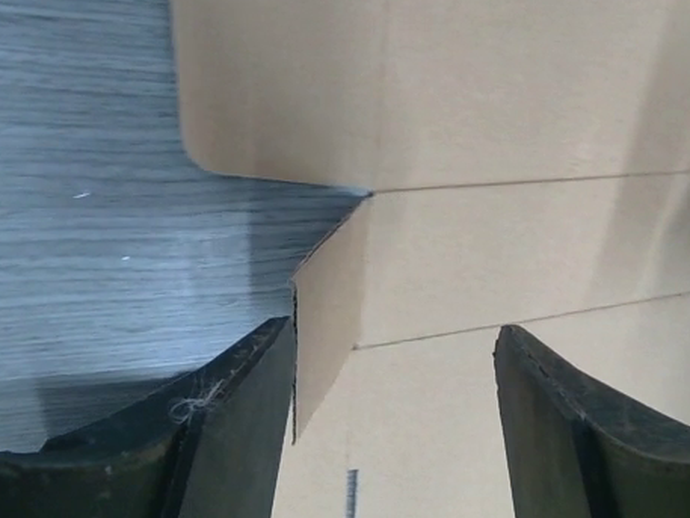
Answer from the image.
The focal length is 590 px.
camera depth of the point at (278, 274):
196 millimeters
camera depth of the point at (177, 340):
196 millimeters
camera depth of the point at (523, 172):
206 millimeters
camera depth of the point at (20, 165):
160 millimeters
camera depth of the point at (551, 453):
89 millimeters
camera depth of the point at (151, 121):
164 millimeters
measured distance the point at (598, 166) to the point at (20, 165):
188 millimeters
lens-to-point at (598, 166) distance:
215 millimeters
